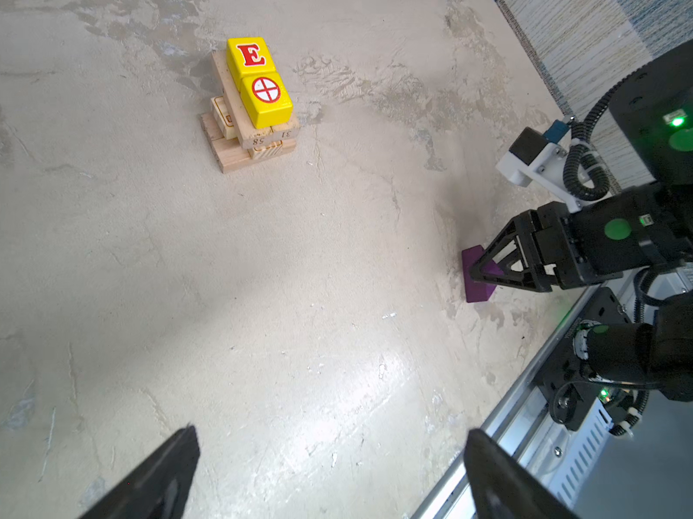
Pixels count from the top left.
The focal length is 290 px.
Prompt: Taking depth into account, what's the distance between pixel (21, 166) and pixel (532, 376)? Answer in a sentence.
Response: Pixel (532, 376) lies at a distance from pixel (21, 166) of about 527 millimetres.

Prompt: Compute the depth of pixel (21, 166) in camera coordinates. Answer in a sentence.
Response: The distance between the lens and pixel (21, 166) is 204 millimetres.

Prompt: Is pixel (597, 225) further away from the camera than pixel (621, 343)? Return a boolean.
Response: false

Prompt: How much distance separates the camera from pixel (557, 261)? Answer in a sentence.
Response: The distance between the lens and pixel (557, 261) is 246 millimetres.

Prompt: Does pixel (532, 376) lie farther from the camera than pixel (290, 315)? Return a boolean.
Response: true

Prompt: In the actual world, pixel (621, 343) is how far from pixel (597, 225)? Answer in a sentence.
Response: Pixel (621, 343) and pixel (597, 225) are 162 millimetres apart.

